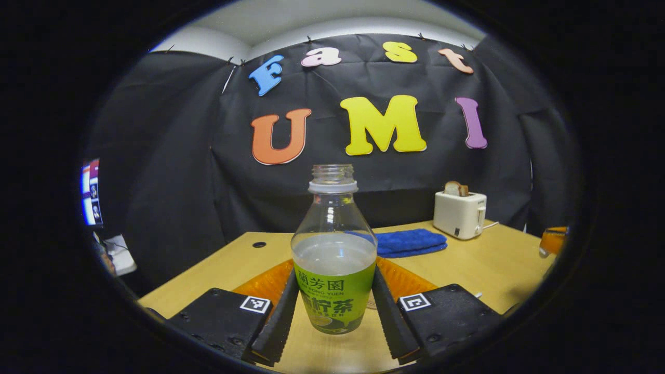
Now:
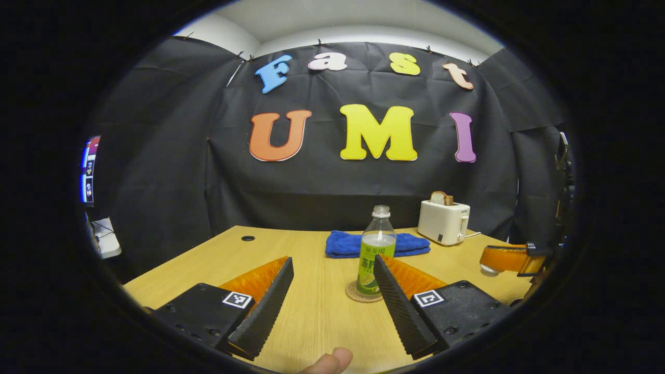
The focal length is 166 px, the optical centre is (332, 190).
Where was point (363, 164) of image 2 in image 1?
[371, 159]
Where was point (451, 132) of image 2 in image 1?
[458, 118]
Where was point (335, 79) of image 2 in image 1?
[331, 74]
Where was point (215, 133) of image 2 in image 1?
[217, 141]
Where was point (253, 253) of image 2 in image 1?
[266, 259]
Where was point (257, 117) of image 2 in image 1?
[256, 120]
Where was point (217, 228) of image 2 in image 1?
[230, 237]
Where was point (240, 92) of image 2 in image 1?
[236, 98]
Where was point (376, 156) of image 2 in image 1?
[383, 149]
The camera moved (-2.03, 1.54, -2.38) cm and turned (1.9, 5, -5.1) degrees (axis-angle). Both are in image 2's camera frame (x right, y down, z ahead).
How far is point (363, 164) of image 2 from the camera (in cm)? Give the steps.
In image 1: (371, 159)
Lens distortion: small
With the camera's turn undone = (371, 159) rotated by (-1.9, -5, 5.1) degrees = (358, 168)
Disparity in x = 358 - 363 = -5 px, too small to triangulate
Depth: about 65.4 cm
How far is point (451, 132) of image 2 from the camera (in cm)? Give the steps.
In image 1: (458, 118)
Lens distortion: too large to triangulate
Depth: about 63.2 cm
